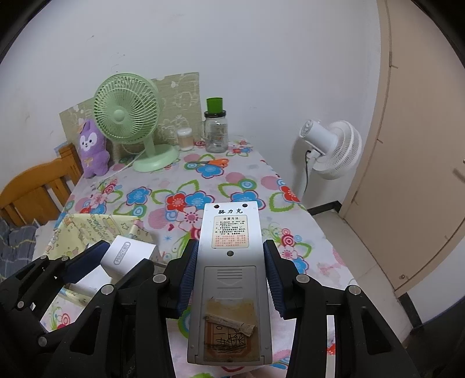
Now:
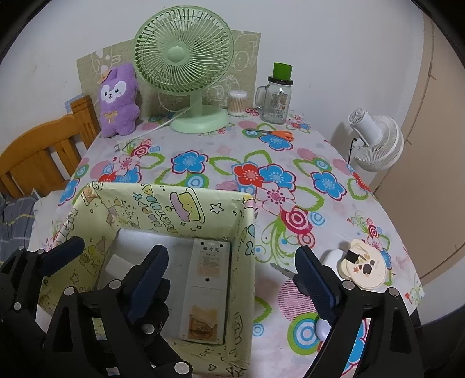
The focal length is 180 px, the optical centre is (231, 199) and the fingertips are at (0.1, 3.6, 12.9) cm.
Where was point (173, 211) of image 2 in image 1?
[107, 229]
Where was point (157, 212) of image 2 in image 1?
[101, 230]
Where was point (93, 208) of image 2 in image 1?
[70, 229]
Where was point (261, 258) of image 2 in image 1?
[167, 262]
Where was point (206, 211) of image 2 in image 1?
[121, 228]
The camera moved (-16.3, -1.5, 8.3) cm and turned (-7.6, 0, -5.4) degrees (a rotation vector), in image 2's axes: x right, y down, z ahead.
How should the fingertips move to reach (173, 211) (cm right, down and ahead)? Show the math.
In image 1: (107, 229)
Lens distortion: too large to triangulate
Depth by eye ≈ 18.4 cm
Right of the camera ≈ -6.2 cm
Down from the camera ≈ 1.3 cm
From the fingertips = (right, down, depth) − fingertips = (-6.2, 1.3, 18.4) − (0.1, 3.6, 12.9) = (-6.3, -2.3, 5.5) cm
Would closing now pinch that exact spot? no
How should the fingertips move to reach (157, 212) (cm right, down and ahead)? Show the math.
In image 1: (101, 230)
Lens distortion: too large to triangulate
Depth by eye ≈ 18.8 cm
Right of the camera ≈ -8.2 cm
Down from the camera ≈ 1.5 cm
From the fingertips = (right, down, depth) − fingertips = (-8.2, 1.5, 18.8) − (0.1, 3.6, 12.9) = (-8.3, -2.1, 5.9) cm
Would closing now pinch that exact spot? no
